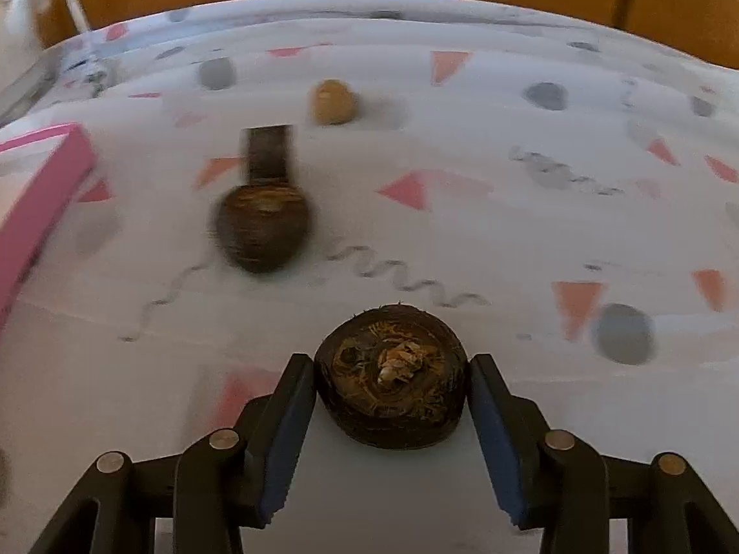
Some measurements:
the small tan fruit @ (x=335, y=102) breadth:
3cm.
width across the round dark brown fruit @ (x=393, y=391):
4cm.
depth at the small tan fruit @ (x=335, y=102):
21cm.
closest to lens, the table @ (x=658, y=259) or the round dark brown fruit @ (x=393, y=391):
The round dark brown fruit.
